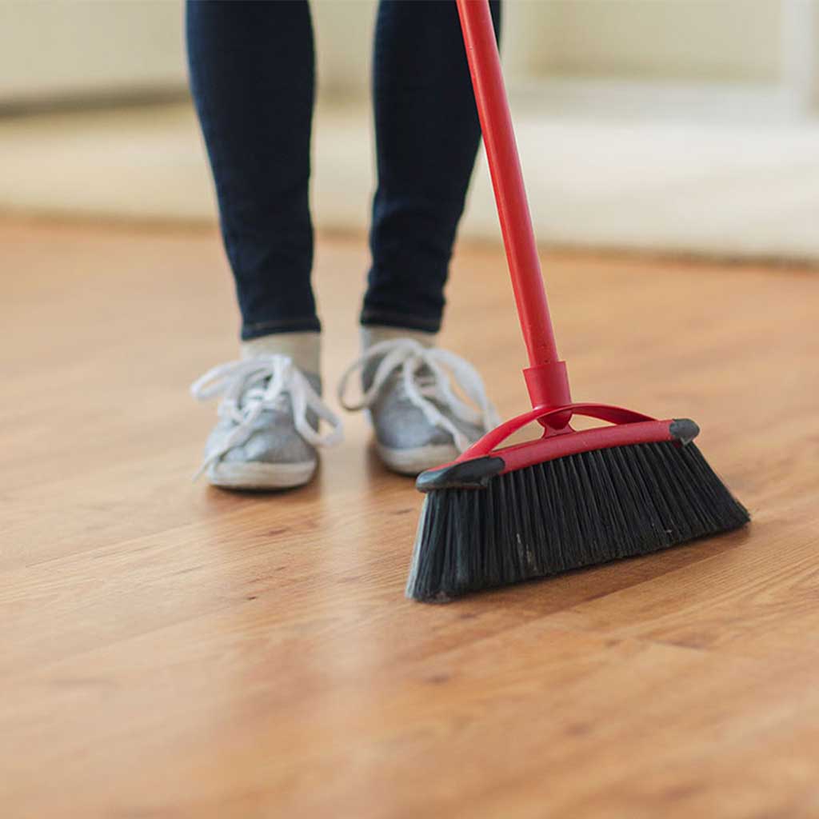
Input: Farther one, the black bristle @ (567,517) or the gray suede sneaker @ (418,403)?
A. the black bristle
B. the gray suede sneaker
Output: B
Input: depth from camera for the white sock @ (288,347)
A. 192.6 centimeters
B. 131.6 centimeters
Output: A
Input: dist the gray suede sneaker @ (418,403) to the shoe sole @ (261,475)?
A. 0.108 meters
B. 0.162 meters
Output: B
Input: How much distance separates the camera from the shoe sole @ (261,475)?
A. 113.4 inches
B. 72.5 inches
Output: B
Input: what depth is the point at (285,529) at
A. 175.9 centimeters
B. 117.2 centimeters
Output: A
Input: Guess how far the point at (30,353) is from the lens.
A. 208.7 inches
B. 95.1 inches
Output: B
